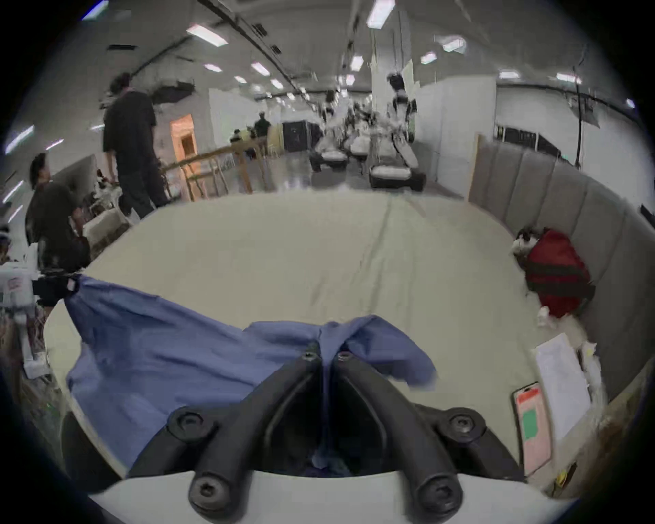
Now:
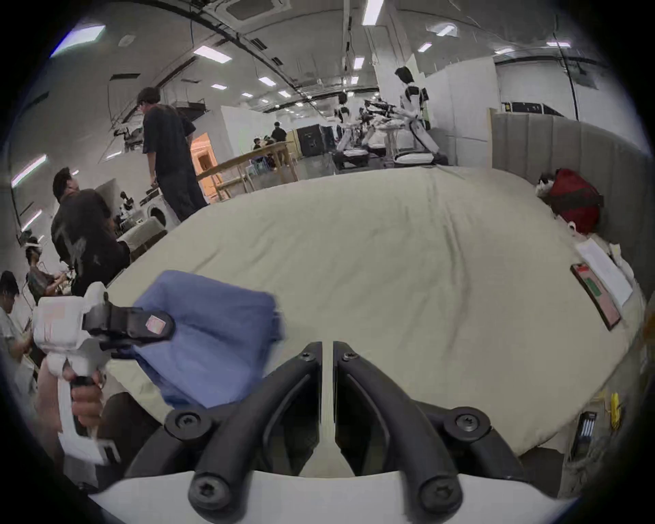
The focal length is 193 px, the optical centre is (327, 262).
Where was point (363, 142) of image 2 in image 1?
[345, 145]
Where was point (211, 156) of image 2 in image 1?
[193, 139]
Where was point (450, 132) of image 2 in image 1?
[434, 147]
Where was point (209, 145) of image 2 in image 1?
[192, 128]
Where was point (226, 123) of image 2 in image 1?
[211, 107]
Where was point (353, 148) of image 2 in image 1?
[335, 150]
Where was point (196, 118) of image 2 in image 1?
[181, 99]
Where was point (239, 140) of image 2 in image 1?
[221, 126]
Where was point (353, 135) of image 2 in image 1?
[336, 137]
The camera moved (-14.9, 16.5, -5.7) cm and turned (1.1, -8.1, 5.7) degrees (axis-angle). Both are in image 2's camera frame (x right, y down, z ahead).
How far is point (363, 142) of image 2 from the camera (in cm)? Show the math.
Match in image 1: (345, 145)
Lens distortion: too large to triangulate
Estimated depth ~ 408.1 cm
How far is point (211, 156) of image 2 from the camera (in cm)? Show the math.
Match in image 1: (193, 139)
Lens distortion: too large to triangulate
Estimated depth ~ 559.2 cm
